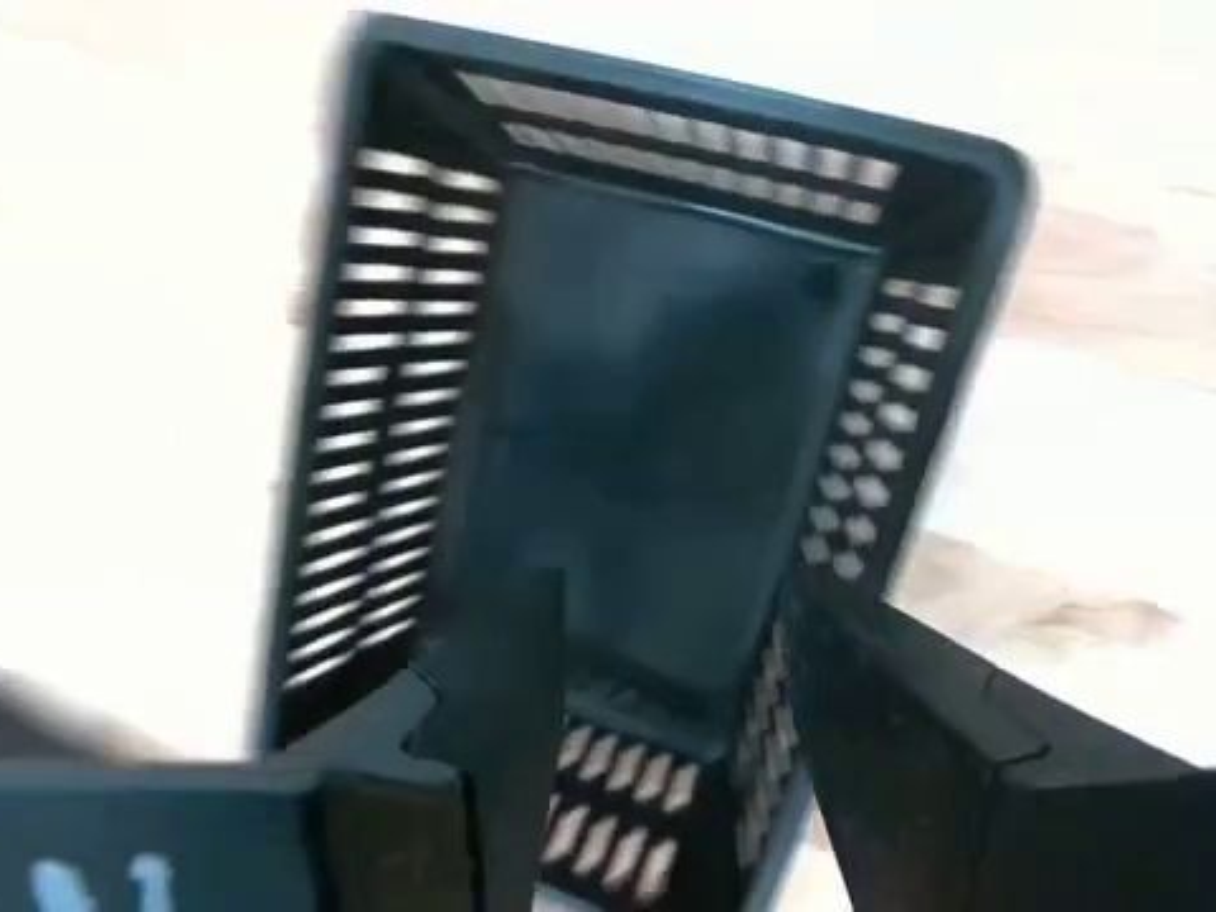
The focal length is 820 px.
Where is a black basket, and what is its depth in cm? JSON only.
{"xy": [667, 264], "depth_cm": 19.1}
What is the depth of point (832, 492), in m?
0.175
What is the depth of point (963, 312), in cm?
12.3
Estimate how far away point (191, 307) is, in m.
0.230
